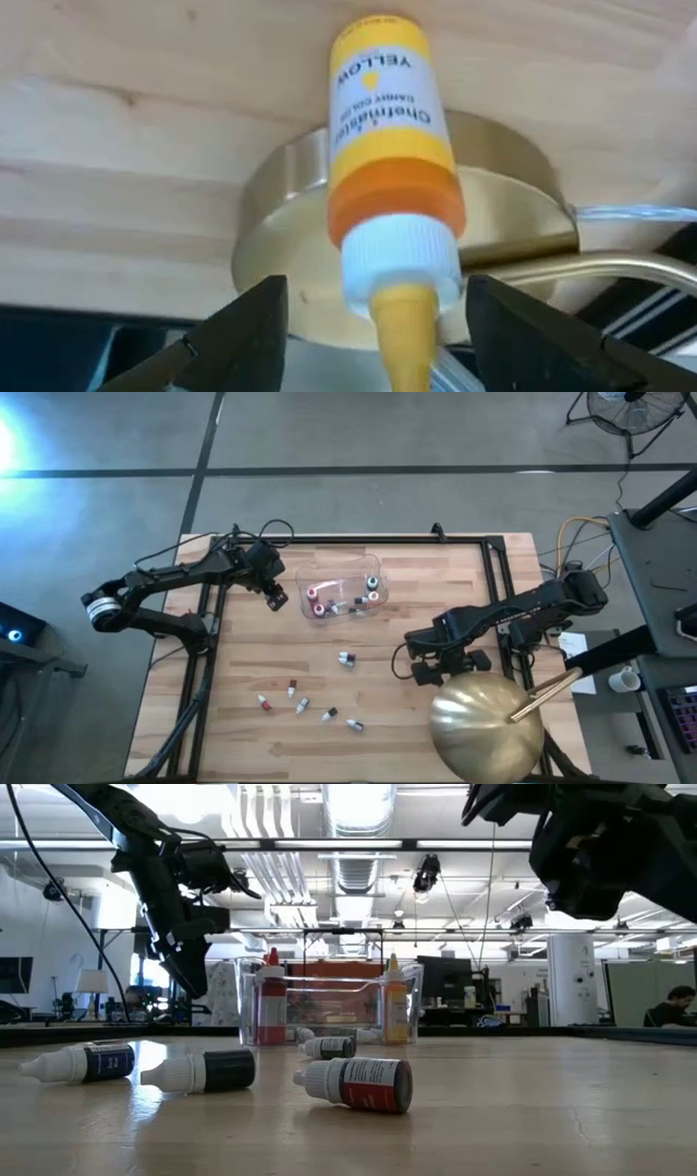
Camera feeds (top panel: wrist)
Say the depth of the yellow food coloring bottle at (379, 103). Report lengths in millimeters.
129 mm

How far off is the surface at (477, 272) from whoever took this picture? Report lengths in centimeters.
21.7 cm

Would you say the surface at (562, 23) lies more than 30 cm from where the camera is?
nope

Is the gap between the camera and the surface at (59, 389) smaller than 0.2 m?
nope

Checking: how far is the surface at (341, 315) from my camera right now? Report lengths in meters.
0.238 m

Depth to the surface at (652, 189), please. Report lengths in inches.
8.9 in

